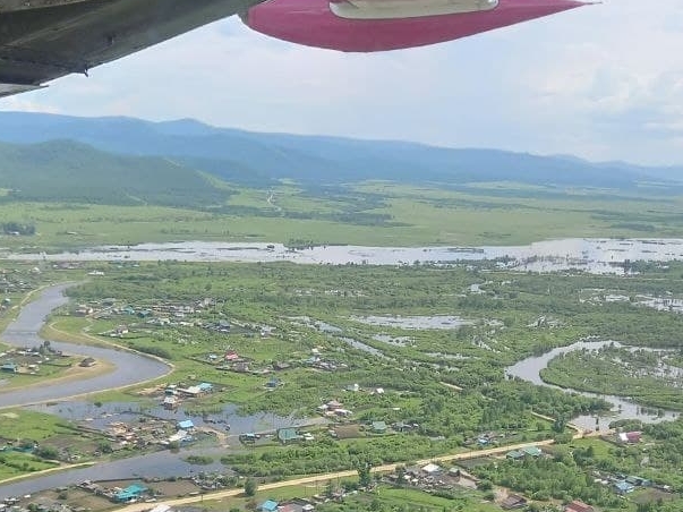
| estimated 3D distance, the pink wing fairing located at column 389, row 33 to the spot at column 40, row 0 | 2.57 metres |
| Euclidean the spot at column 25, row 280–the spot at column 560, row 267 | 2.89 metres |
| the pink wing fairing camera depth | 4.74 metres |
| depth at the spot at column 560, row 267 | 5.94 metres |
